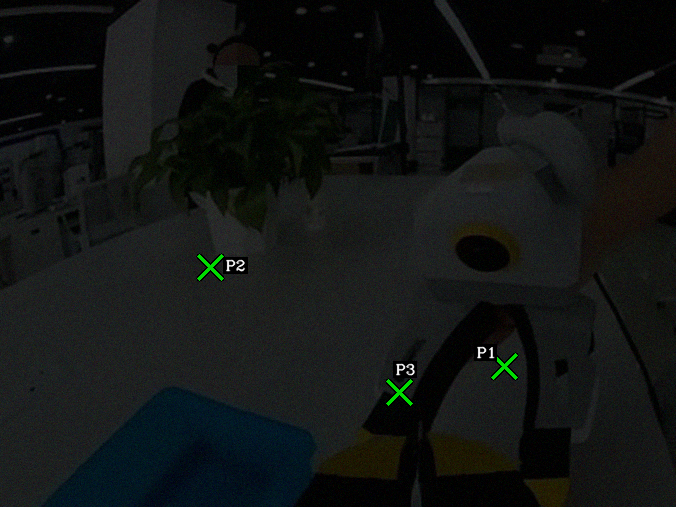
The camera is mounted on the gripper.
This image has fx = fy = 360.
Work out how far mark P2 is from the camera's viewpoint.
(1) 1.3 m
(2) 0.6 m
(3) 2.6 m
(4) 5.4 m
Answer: (2)
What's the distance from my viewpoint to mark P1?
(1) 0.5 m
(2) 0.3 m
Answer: (2)
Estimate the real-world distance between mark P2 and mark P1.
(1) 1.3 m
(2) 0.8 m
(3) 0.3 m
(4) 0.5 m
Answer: (4)
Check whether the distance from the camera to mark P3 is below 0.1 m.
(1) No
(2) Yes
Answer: (1)
